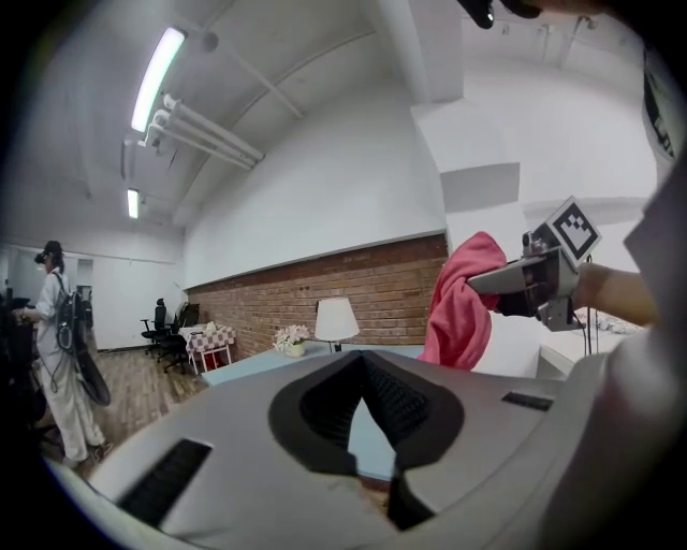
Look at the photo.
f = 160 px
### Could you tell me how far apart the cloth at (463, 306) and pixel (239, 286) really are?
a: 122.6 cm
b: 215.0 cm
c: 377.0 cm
b

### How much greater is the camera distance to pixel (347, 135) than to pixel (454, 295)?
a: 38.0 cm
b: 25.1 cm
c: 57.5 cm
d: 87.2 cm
d

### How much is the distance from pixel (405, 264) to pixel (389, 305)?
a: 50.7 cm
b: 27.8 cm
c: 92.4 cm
b

